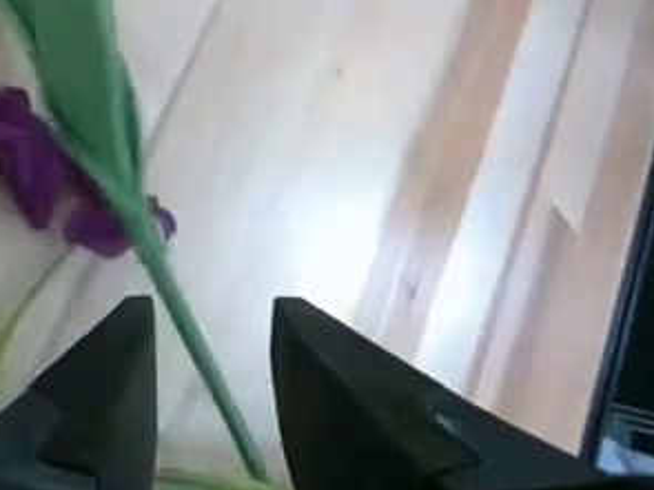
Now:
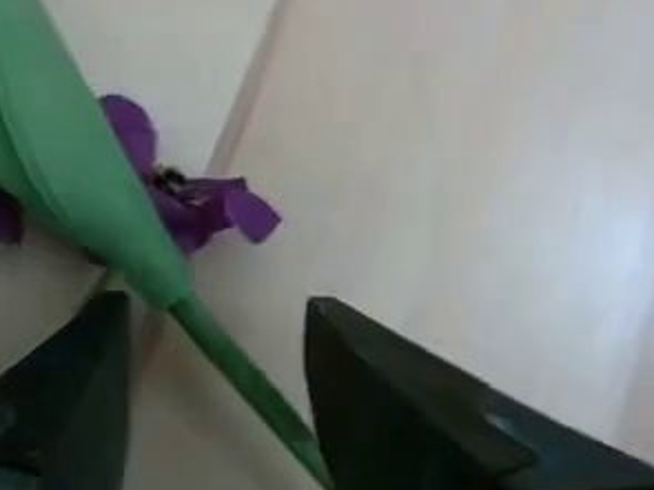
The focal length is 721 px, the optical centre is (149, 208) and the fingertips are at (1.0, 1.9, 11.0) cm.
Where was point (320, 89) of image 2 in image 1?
[195, 146]
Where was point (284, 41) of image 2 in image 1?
[175, 114]
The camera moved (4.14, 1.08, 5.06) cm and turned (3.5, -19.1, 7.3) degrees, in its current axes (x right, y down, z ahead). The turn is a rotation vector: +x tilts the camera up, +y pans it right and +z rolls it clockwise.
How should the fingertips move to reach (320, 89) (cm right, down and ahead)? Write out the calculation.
Same point in image 1: (195, 146)
Lens distortion: small
Corrected for the turn = (195, 146) rotated by (-3.5, 19.1, -7.3) degrees = (444, 165)
Disparity in x = 444 - 320 = 124 px
Pixels from centre = 444 - 149 = 295 px
Depth = (focal length × move right - pixels from centre × move ahead) / disparity = (721 × 4.14 - 295 × 5.06) / 124 = (2984.94 - 1492.7) / 124 = 1492.24 / 124 = 12.0 cm
Right of the camera = (x - centre x) × depth / focal length = (320 - 149) × 12.0 / 721 = 2.8 cm
Down from the camera = (y - centre y) × depth / focal length = (89 - 208) × 12.0 / 721 = -2.0 cm
From the fingertips = (right, down, depth) - fingertips = (2.8, -2.0, 12.0) - (1.0, 1.9, 11.0) = (1.8, -3.9, 1.0) cm
Between the fingers? no
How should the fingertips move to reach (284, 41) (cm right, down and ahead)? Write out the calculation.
Same point in image 1: (175, 114)
Lens distortion: small
Corrected for the turn = (175, 114) rotated by (-3.5, 19.1, -7.3) degrees = (416, 135)
Disparity in x = 416 - 284 = 132 px
Pixels from centre = 416 - 149 = 267 px
Depth = (focal length × move right - pixels from centre × move ahead) / disparity = (721 × 4.14 - 267 × 5.06) / 132 = (2984.94 - 1351.02) / 132 = 1633.92 / 132 = 12.4 cm
Right of the camera = (x - centre x) × depth / focal length = (284 - 149) × 12.4 / 721 = 2.3 cm
Down from the camera = (y - centre y) × depth / focal length = (41 - 208) × 12.4 / 721 = -2.9 cm
From the fingertips = (right, down, depth) - fingertips = (2.3, -2.9, 12.4) - (1.0, 1.9, 11.0) = (1.3, -4.8, 1.4) cm
Between the fingers? no
